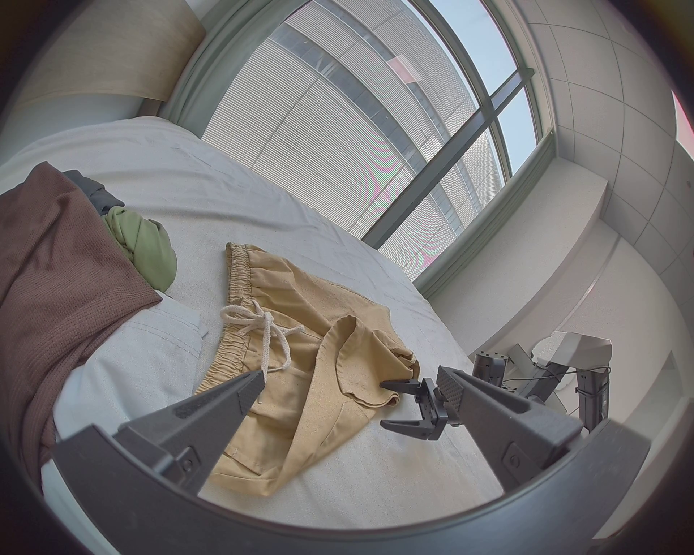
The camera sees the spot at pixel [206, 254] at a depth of 25.0 centimetres.
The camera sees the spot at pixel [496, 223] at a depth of 154.6 centimetres.
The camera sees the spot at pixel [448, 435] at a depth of 30.1 centimetres.
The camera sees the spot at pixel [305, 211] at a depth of 84.1 centimetres.
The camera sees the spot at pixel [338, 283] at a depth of 49.7 centimetres.
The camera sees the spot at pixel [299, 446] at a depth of 11.5 centimetres.
